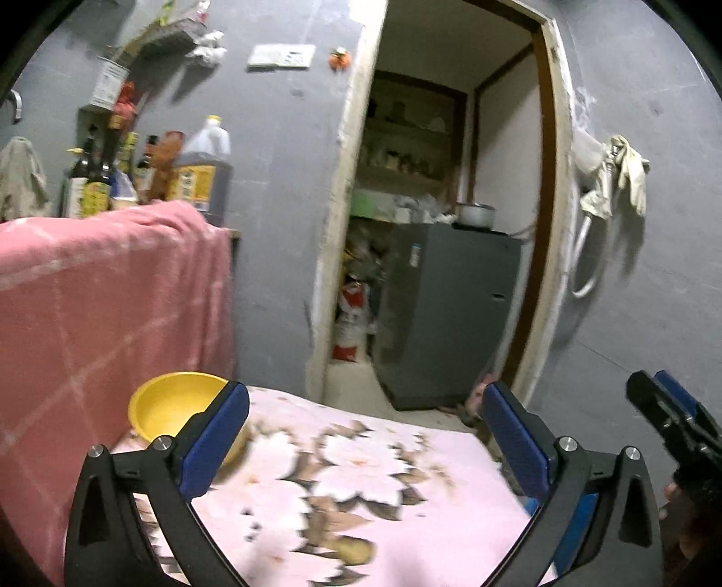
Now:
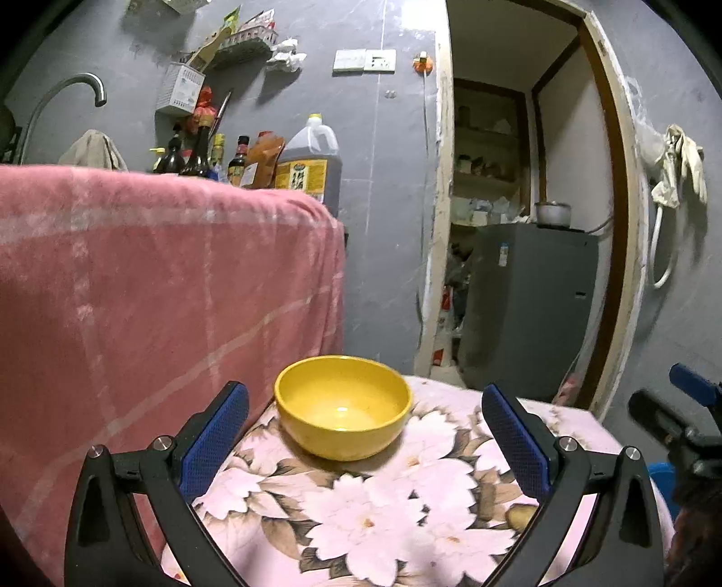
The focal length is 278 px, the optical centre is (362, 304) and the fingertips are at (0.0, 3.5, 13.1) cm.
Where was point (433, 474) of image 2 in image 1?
[269, 494]
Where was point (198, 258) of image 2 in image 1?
[49, 303]
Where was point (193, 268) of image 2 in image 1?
[46, 313]
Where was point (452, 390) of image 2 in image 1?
[309, 408]
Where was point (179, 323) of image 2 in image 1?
[40, 358]
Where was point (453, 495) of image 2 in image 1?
[284, 517]
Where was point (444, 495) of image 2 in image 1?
[276, 515]
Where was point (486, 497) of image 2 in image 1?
[316, 523]
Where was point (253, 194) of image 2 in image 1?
[110, 224]
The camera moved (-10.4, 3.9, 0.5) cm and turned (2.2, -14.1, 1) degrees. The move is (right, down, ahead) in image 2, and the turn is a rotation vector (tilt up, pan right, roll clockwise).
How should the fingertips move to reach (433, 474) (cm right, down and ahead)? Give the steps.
Same point in image 1: (269, 494)
Lens distortion: too large to triangulate
Estimated depth: about 22.5 cm
Right of the camera: about 6.9 cm
Down from the camera: about 16.4 cm
Offset = (right, down, depth) - fingertips = (6.9, 16.4, 22.5) - (0.0, 3.5, 13.1) = (6.9, 12.9, 9.4) cm
Between the fingers? no
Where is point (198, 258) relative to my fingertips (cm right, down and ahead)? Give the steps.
Same point in image 1: (49, 303)
Lens distortion: too large to triangulate
Estimated depth: about 16.0 cm
Right of the camera: about -10.9 cm
Down from the camera: about -3.1 cm
Offset = (right, down, depth) - fingertips = (-10.9, -3.1, 16.0) - (0.0, 3.5, 13.1) = (-10.9, -6.6, 2.9) cm
Between the fingers? no
